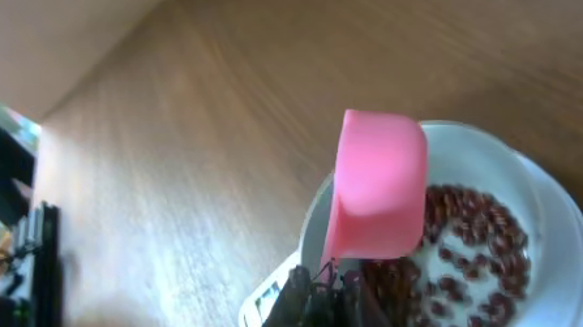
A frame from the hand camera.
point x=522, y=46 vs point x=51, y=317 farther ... Point x=51, y=317.
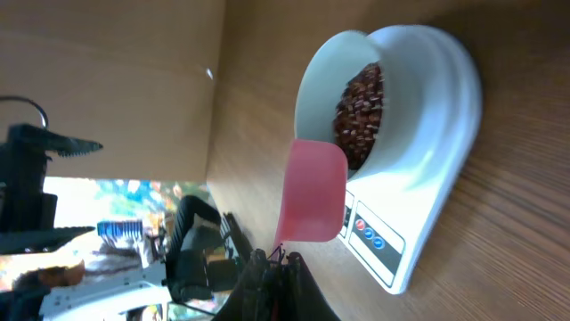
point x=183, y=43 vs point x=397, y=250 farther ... Point x=183, y=43.
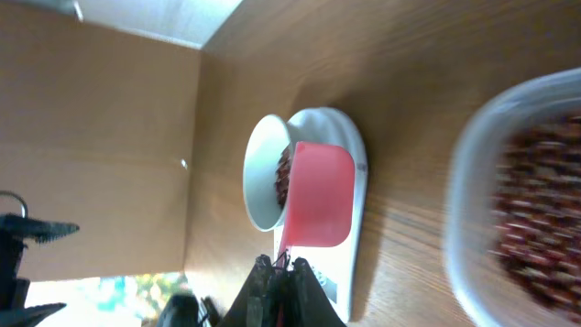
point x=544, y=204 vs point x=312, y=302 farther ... Point x=544, y=204.
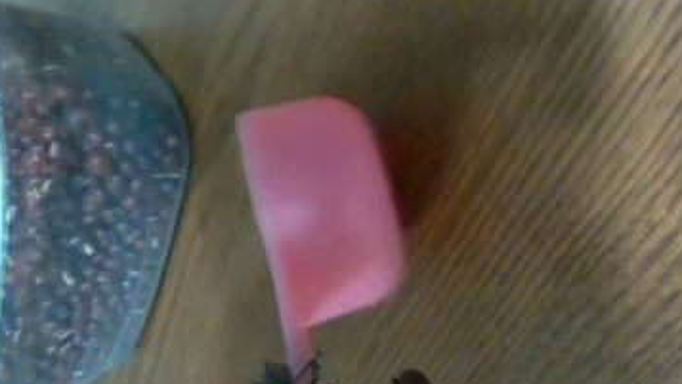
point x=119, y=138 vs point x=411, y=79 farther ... Point x=119, y=138.
